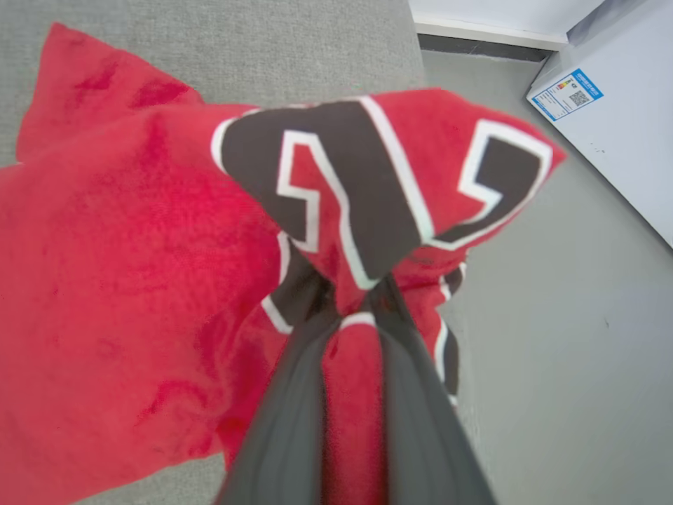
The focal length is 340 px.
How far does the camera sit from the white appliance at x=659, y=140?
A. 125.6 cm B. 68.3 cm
B.
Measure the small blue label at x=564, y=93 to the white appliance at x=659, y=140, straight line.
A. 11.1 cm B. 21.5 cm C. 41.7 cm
B.
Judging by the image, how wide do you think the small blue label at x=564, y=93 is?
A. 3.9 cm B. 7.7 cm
B.
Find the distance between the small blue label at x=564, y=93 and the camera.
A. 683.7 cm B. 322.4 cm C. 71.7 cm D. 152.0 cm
C.
